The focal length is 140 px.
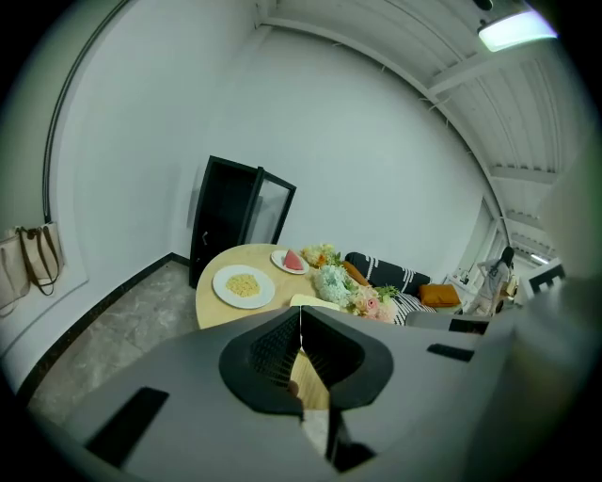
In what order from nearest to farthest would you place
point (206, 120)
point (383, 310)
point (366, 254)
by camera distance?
point (383, 310), point (206, 120), point (366, 254)

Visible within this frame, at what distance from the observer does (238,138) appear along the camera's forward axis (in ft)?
3.249

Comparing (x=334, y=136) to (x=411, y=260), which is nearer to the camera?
(x=334, y=136)

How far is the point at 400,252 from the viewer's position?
1.465 m

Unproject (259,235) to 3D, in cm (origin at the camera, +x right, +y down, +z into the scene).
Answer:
(-36.3, -2.4, 123.6)

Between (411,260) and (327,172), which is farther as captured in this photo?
(411,260)

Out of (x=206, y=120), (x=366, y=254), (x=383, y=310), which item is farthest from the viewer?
(x=366, y=254)

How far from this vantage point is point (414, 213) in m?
1.340

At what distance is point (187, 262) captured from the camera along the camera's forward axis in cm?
116.3

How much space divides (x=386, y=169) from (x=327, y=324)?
1.543 metres

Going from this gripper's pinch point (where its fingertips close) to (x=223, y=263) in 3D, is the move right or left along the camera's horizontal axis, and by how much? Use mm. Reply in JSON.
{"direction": "left", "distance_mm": 226}

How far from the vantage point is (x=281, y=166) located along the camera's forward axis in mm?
1101

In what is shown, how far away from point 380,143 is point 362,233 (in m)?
0.903

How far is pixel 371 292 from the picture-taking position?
36.9 cm

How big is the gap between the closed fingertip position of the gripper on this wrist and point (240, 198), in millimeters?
1067

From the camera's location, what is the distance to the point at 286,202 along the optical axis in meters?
1.091

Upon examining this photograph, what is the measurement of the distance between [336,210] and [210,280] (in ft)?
3.801

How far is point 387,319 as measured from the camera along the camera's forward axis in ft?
1.088

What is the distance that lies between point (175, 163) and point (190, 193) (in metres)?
0.286

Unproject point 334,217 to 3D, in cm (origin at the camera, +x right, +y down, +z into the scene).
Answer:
(31.5, -18.9, 127.7)

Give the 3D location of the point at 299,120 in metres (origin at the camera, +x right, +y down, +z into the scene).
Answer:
(-0.003, -0.996, 0.994)

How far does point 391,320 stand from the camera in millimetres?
328

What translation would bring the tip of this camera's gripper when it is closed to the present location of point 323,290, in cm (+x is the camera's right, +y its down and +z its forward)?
(5.9, 9.7, 28.5)

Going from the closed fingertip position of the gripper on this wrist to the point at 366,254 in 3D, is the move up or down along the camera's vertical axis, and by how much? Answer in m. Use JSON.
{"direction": "down", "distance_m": 0.119}

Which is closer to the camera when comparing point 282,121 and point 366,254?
point 282,121

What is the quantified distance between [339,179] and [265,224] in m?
0.755

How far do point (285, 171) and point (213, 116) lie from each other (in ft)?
2.739
